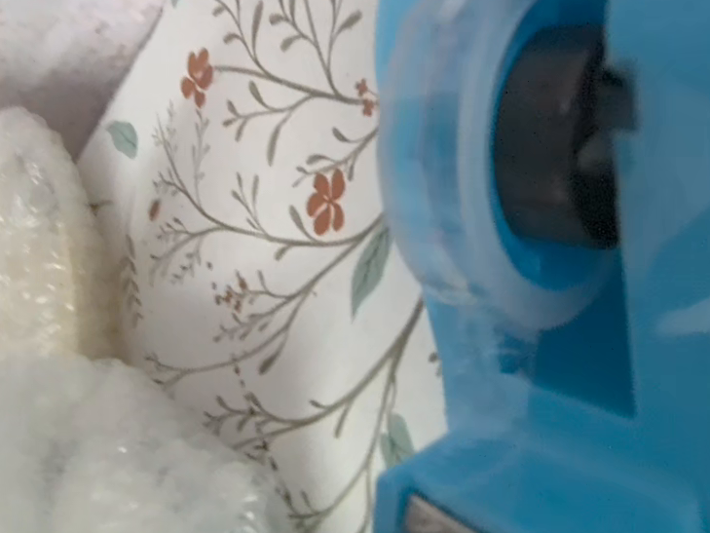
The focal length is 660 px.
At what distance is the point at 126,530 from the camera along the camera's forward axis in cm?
14.9

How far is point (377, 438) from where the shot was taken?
15.4 centimetres

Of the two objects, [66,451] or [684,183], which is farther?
[66,451]

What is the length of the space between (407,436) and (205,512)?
47 mm

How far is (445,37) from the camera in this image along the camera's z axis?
0.229ft

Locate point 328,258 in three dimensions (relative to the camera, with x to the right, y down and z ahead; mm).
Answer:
(-6, -2, 165)

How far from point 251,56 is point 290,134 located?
0.030 meters

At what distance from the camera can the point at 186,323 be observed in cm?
22.0

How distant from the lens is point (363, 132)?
15.4 cm

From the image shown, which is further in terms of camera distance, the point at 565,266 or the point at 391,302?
the point at 391,302

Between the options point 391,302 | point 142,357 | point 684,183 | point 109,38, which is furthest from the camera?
point 109,38

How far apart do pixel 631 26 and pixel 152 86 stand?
0.662 ft

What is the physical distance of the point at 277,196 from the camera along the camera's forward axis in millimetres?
180

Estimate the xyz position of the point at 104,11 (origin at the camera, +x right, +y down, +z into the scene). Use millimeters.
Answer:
(-103, -99, 272)

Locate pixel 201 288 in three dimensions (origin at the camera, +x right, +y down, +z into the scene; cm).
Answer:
(-4.9, 0.6, 21.3)

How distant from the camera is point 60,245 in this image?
23.6 centimetres

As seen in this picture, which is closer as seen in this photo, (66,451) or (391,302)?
(391,302)

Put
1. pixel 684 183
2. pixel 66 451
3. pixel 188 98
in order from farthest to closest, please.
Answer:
pixel 188 98 → pixel 66 451 → pixel 684 183

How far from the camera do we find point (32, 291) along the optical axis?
22.9cm

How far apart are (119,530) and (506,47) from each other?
130 millimetres

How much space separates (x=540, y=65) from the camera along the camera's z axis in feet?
0.230

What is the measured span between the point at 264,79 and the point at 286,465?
0.100 metres
